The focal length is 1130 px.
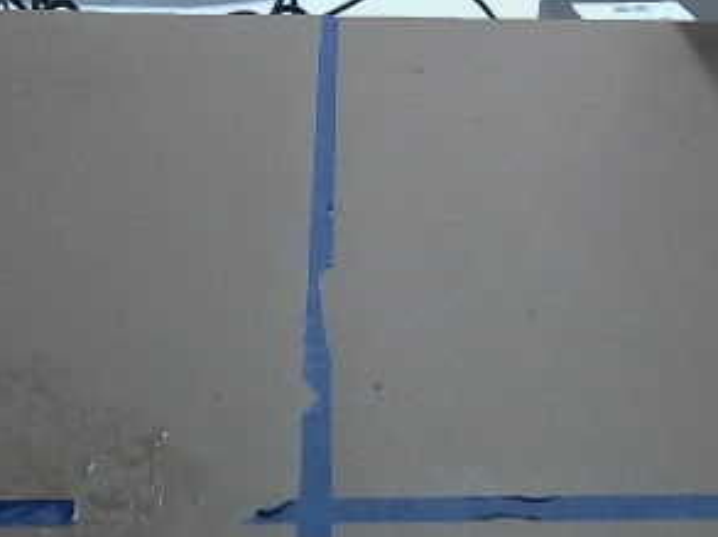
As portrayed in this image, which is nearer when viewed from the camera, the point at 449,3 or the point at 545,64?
the point at 545,64

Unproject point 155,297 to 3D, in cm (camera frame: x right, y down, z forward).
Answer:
(-7.7, 1.1, 43.0)

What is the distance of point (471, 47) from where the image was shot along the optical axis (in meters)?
0.635

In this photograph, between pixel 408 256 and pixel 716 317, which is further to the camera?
pixel 408 256

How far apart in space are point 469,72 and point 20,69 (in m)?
0.236

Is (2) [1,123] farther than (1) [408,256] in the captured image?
Yes

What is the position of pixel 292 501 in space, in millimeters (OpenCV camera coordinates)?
(-20, 70, 343)

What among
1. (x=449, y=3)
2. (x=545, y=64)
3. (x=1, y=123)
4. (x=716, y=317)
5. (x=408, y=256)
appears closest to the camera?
(x=716, y=317)

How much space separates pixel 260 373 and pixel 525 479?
3.91 inches

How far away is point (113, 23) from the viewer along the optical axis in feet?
2.149

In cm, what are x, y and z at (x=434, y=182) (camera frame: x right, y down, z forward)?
(3.4, -3.9, 50.7)

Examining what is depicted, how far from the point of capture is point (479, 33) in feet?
2.138

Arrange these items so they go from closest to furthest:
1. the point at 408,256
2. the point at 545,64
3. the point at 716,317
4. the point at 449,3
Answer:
the point at 716,317 < the point at 408,256 < the point at 545,64 < the point at 449,3

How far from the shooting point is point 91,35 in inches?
25.09

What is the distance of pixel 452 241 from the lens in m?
0.467

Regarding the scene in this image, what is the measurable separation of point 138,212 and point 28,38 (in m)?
0.203

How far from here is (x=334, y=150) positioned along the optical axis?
20.86 inches

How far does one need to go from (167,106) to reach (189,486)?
26.7cm

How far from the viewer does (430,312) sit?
1.396ft

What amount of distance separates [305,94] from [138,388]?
0.238m

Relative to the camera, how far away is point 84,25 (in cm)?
65.1

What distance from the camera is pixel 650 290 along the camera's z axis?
44.0 cm

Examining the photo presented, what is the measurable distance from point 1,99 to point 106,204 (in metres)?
0.123
